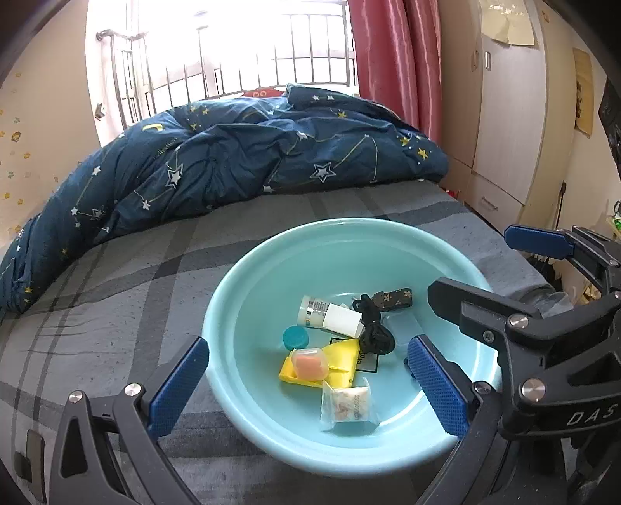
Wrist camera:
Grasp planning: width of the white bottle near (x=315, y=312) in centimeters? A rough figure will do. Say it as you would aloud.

Three centimetres

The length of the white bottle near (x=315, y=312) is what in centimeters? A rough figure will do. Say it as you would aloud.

Seven centimetres

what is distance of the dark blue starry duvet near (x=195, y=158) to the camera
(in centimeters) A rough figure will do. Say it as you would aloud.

Forty-four centimetres

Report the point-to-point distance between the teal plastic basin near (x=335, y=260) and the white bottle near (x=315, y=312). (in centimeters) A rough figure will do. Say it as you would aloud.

Seven centimetres

